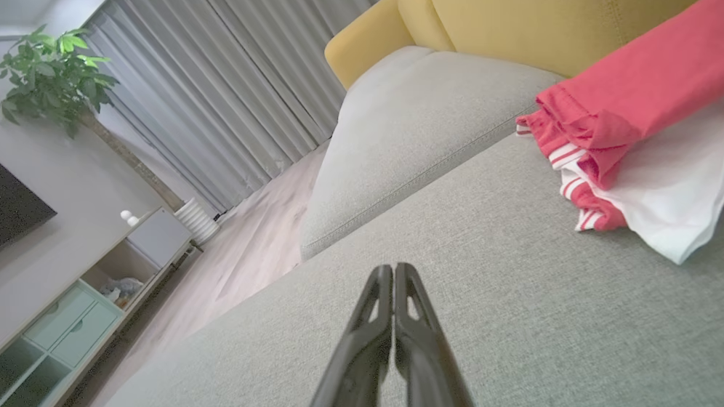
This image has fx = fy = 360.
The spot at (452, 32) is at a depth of 134.2 cm.
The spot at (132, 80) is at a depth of 359.7 cm.
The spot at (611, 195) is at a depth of 19.3 cm.
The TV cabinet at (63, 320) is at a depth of 187.0 cm.
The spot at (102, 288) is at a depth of 241.8 cm.
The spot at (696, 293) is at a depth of 13.7 cm.
